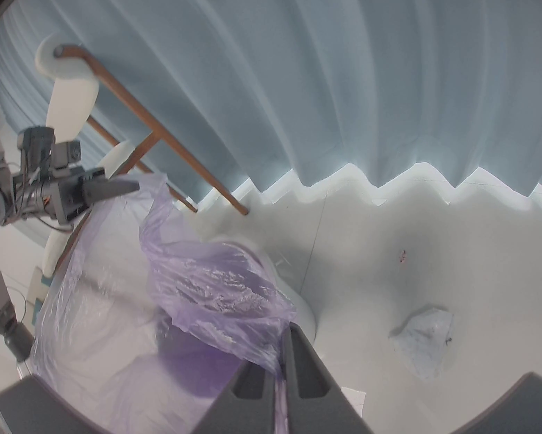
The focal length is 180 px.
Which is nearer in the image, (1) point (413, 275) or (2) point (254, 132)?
(1) point (413, 275)

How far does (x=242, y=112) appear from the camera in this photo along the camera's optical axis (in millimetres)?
460

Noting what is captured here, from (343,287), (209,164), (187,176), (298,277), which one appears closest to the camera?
(343,287)

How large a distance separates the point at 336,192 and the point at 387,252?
0.243 m

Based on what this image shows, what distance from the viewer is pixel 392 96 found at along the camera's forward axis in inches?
10.48

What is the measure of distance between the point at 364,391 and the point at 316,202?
0.495m

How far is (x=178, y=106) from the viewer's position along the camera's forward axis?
1.604ft

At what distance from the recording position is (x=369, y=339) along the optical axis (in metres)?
0.271

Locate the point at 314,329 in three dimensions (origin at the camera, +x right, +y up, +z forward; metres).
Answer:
(0.089, -0.230, 0.322)

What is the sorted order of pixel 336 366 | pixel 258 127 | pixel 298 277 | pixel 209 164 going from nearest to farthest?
1. pixel 336 366
2. pixel 298 277
3. pixel 258 127
4. pixel 209 164

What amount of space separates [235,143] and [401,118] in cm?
42.9

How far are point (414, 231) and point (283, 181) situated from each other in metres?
0.457

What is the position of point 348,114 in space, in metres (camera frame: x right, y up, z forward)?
(0.172, 0.239, 0.365)

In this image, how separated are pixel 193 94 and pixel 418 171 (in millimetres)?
638

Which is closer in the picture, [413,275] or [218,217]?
[413,275]

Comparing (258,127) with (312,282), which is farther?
(258,127)

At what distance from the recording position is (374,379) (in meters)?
0.219

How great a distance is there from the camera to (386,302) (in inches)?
11.69

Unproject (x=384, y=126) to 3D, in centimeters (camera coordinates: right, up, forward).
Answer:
(22.4, 18.8, 30.5)

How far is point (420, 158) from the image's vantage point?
1.283 ft

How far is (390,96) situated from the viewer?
0.265 meters

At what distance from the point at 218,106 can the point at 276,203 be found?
350mm

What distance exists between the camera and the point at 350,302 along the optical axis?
13.17 inches
